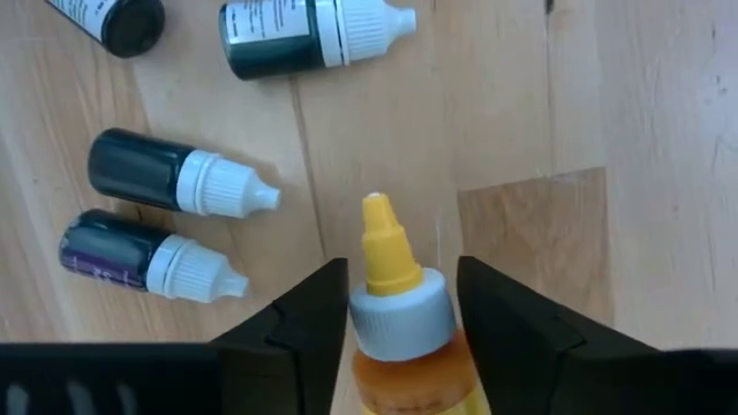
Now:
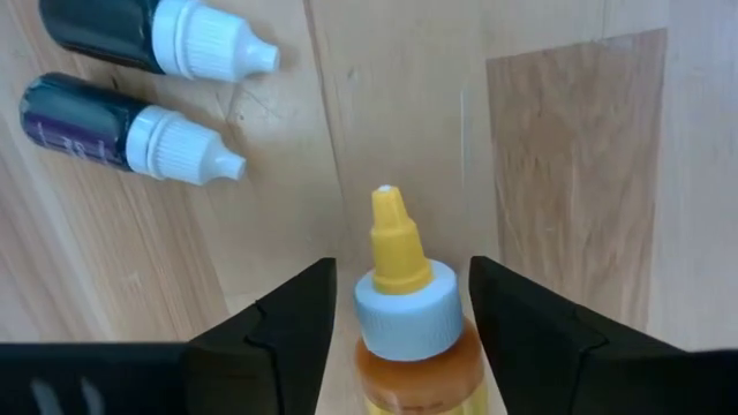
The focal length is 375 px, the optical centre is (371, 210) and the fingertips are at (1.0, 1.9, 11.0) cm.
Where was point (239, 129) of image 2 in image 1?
[245, 255]
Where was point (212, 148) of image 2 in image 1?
[222, 270]
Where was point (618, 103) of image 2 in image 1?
[571, 225]
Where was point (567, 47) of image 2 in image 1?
[524, 182]
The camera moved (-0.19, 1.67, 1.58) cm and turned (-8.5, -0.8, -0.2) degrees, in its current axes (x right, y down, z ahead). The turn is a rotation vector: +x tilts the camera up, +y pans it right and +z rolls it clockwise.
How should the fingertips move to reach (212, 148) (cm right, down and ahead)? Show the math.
In image 1: (222, 270)
Lens distortion: small
Corrected for the turn = (222, 270) rotated by (8.5, 0.8, 0.2) degrees = (230, 213)
Parallax in y = 213 − 148 = 65 px
Pixels from centre = 213 − 210 = 3 px
Depth = (focal length × move down − pixels from centre × move ahead) / parallax = (375 × 1.67 − 3 × 1.58) / 65 = (626.25 − 4.74) / 65 = 621.51 / 65 = 9.6 cm
Right of the camera = (x − centre x) × depth / focal length = (212 − 371) × 9.6 / 375 = -4.1 cm
Down from the camera = (y − centre y) × depth / focal length = (148 − 210) × 9.6 / 375 = -1.6 cm
Offset = (right, down, depth) − fingertips = (-4.1, -1.6, 9.6) − (1.0, 1.9, 11.0) = (-5.1, -3.5, -1.4) cm
Between the fingers? no
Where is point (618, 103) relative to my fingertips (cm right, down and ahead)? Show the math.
In image 1: (571, 225)
Lens distortion: small
Corrected for the turn = (571, 225) rotated by (8.5, 0.8, 0.2) degrees = (579, 170)
Parallax in y = 170 − 103 = 67 px
Pixels from centre = 170 − 210 = -40 px
Depth = (focal length × move down − pixels from centre × move ahead) / parallax = (375 × 1.67 − (-40) × 1.58) / 67 = (626.25 − (-63.2)) / 67 = 689.45 / 67 = 10.3 cm
Right of the camera = (x − centre x) × depth / focal length = (618 − 371) × 10.3 / 375 = 6.8 cm
Down from the camera = (y − centre y) × depth / focal length = (103 − 210) × 10.3 / 375 = -2.9 cm
Offset = (right, down, depth) − fingertips = (6.8, -2.9, 10.3) − (1.0, 1.9, 11.0) = (5.8, -4.8, -0.7) cm
Between the fingers? no
